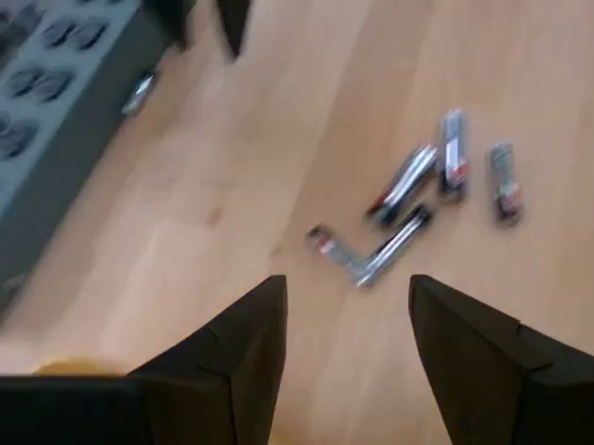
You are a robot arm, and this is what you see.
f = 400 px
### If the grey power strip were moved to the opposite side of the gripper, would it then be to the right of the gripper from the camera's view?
yes

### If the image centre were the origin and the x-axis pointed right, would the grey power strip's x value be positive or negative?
negative

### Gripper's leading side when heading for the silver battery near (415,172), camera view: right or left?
right

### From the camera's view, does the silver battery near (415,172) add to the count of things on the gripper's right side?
yes

